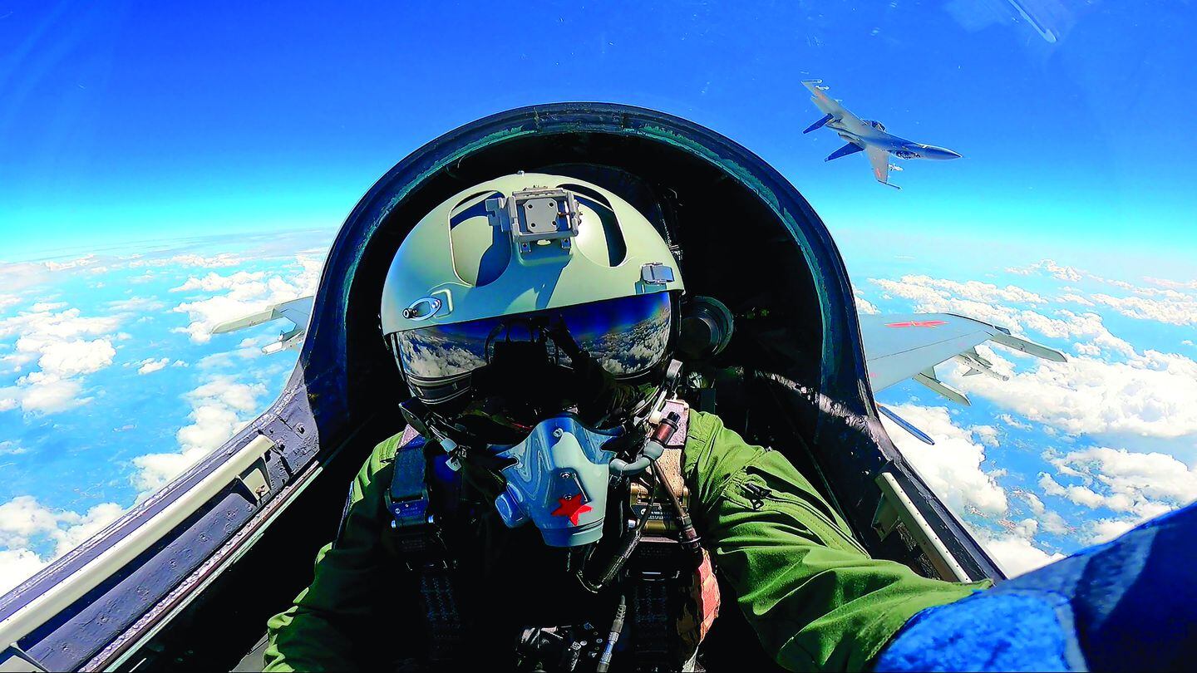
<question>What depth would a depth sensor at the camera report for the pilot's helmet? A rough figure will do.</question>
<answer>47 cm.</answer>
<question>Distance between point 447,367 and the reflective visor at 585,323 please
A rough figure will do.</question>
<answer>13 cm.</answer>
<question>Say the depth of the survival vest. A rough figure will do.</question>
<answer>53 cm.</answer>
<question>How far away does the green flight suit sit from the point where this was shot? A rough figure will do.</question>
<answer>50 cm.</answer>
<question>dist the pilot's helmet at 532,308 to the green flight suit at 733,525? A rough figure will do.</question>
<answer>27 cm.</answer>
<question>Camera distance of the reflective visor at 585,323? A rough figure will do.</question>
<answer>49 cm.</answer>
